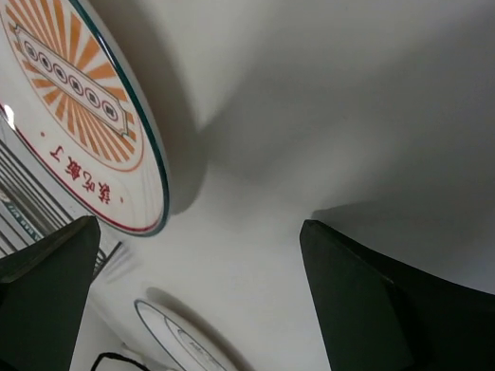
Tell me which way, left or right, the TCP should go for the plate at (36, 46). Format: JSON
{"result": "left"}
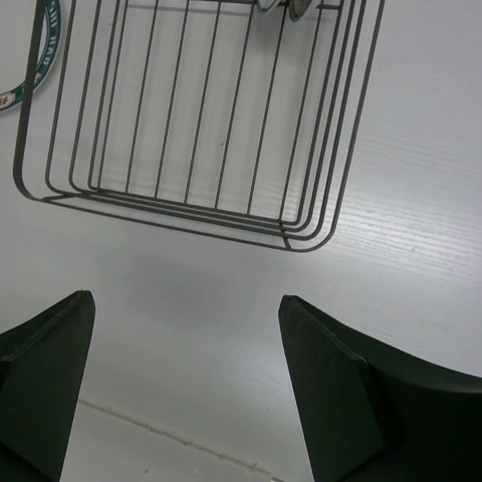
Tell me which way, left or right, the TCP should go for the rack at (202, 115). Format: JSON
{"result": "right"}
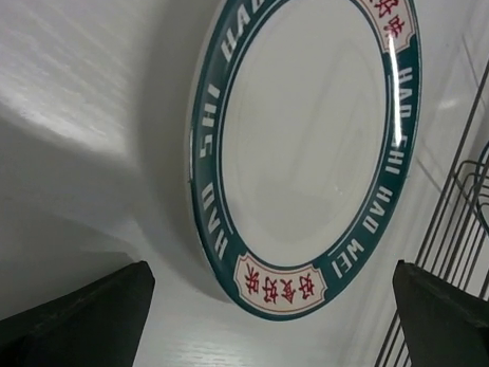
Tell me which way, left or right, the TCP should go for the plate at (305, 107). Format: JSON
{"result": "right"}
